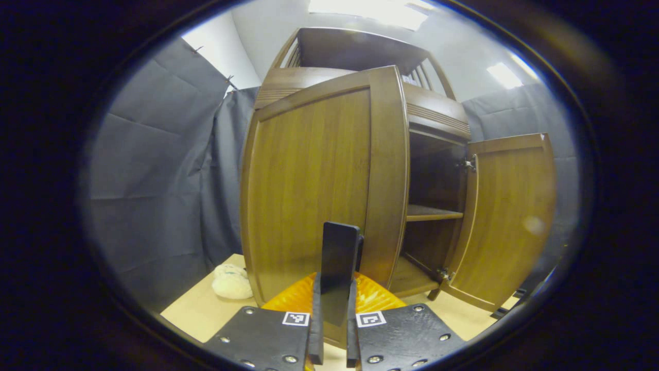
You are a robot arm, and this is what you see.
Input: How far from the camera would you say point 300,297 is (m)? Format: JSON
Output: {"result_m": 0.079}
